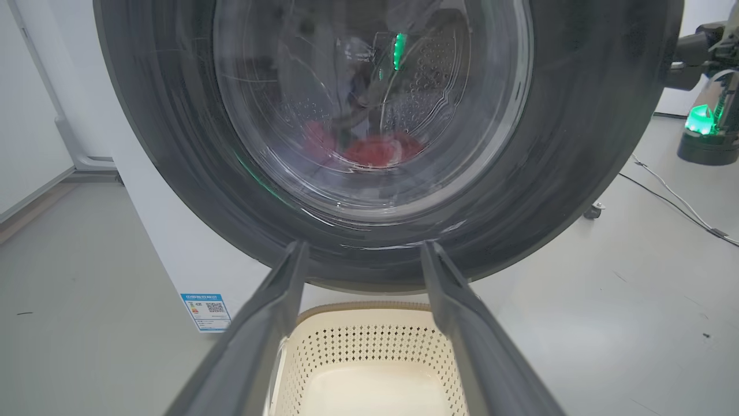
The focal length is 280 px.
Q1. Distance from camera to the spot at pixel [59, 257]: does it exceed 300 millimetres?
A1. yes

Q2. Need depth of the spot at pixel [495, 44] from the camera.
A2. 271 millimetres

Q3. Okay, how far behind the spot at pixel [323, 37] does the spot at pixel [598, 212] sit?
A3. 599 millimetres

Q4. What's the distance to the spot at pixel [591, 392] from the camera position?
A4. 460 millimetres

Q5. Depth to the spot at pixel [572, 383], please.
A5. 472 millimetres

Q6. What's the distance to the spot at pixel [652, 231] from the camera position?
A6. 884 millimetres

